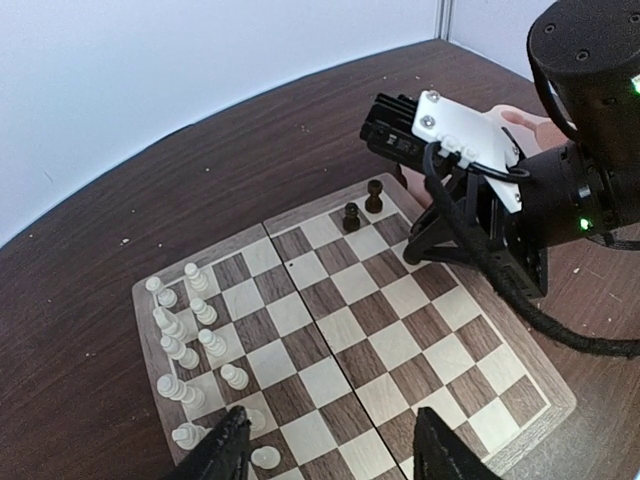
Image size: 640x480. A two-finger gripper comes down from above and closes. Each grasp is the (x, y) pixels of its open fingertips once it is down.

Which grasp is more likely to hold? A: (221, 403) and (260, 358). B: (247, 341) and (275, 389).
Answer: A

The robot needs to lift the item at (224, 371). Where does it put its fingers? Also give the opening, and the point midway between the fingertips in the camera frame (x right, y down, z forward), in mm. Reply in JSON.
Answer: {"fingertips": [[227, 360], [248, 397]], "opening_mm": 33, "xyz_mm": [-66, 92, 224]}

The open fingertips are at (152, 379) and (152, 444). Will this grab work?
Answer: No

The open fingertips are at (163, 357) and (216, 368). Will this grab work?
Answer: No

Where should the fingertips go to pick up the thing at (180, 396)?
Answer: [[175, 416], [195, 372]]

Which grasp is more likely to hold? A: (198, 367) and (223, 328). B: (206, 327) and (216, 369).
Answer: B

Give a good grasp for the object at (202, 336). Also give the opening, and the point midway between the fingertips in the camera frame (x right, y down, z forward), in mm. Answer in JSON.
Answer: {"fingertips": [[216, 327], [221, 364]], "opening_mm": 32, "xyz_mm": [-84, 72, 240]}

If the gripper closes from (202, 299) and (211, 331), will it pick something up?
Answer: Yes

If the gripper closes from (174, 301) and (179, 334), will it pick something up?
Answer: No

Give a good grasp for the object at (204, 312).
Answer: [[191, 321], [219, 305]]

